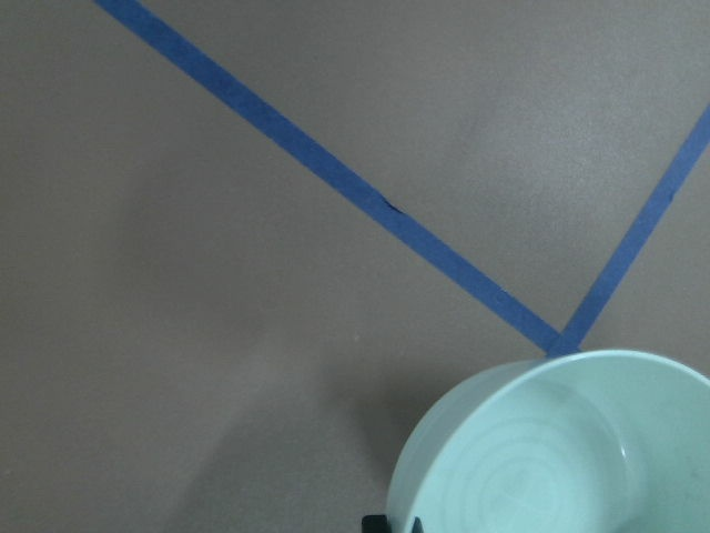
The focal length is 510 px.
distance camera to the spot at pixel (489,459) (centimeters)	20.2
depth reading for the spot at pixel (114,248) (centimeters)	18.4
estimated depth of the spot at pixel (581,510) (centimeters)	20.7
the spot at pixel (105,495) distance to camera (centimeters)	18.6
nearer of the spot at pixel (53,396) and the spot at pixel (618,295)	spot at pixel (53,396)
